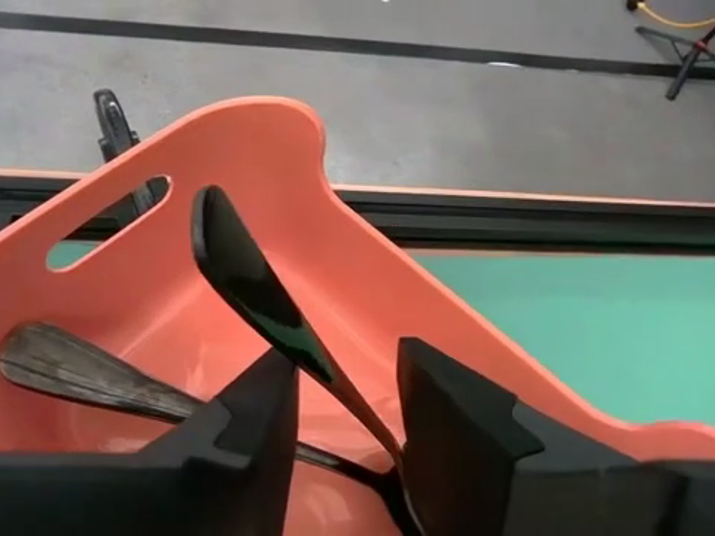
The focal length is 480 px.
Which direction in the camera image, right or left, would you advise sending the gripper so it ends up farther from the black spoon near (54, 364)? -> right
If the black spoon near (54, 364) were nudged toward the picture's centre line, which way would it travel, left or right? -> right
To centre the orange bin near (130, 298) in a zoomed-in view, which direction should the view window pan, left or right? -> left
